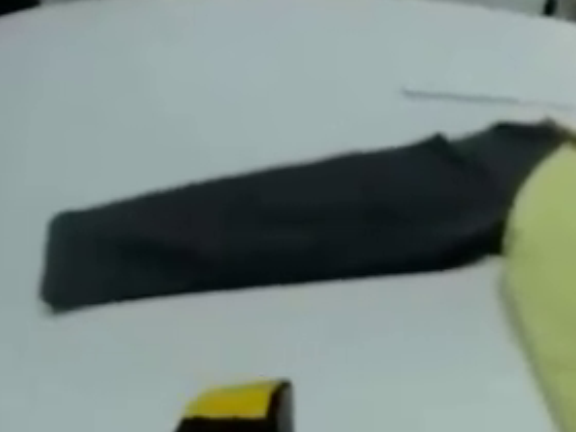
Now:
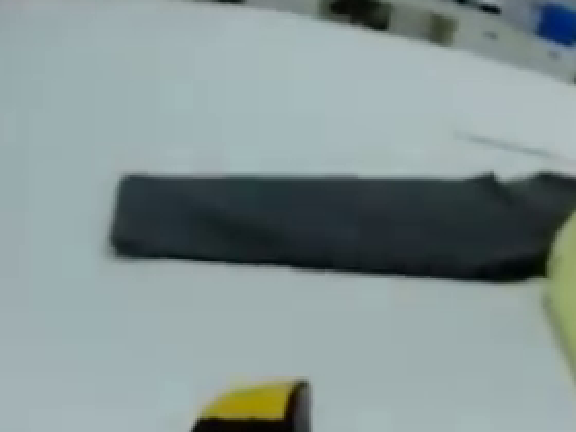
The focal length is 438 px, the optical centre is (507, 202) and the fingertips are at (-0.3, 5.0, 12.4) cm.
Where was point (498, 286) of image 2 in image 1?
[452, 273]
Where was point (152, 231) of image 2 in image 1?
[85, 276]
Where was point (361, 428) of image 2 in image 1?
out of view
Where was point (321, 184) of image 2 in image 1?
[255, 182]
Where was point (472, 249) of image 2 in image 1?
[422, 232]
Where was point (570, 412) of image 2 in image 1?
[532, 410]
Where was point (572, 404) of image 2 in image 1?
[532, 401]
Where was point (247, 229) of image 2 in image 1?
[183, 253]
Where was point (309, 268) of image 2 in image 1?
[250, 286]
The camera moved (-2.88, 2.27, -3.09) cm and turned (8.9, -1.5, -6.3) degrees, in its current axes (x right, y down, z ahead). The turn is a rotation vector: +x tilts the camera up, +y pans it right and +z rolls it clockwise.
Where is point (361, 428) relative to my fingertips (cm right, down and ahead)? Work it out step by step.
In image 1: out of view, so can't triangulate
Estimated depth ~ 15.7 cm
Right of the camera ~ -6.1 cm
Down from the camera ~ 9.4 cm
From the fingertips = (right, down, depth) - fingertips = (-6.1, 9.4, 15.7) - (-0.3, 5.0, 12.4) = (-5.8, 4.4, 3.3) cm
Would the fingertips close on that exact spot? no
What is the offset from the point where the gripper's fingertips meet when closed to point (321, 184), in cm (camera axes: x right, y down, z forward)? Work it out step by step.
In image 1: (255, 182)
Lens distortion: too large to triangulate
Estimated depth ~ 30.9 cm
Right of the camera ~ -14.0 cm
Down from the camera ~ -1.4 cm
From the fingertips = (right, down, depth) - fingertips = (-14.0, -1.4, 30.9) - (-0.3, 5.0, 12.4) = (-13.7, -6.4, 18.5) cm
Would the fingertips close on that exact spot? no
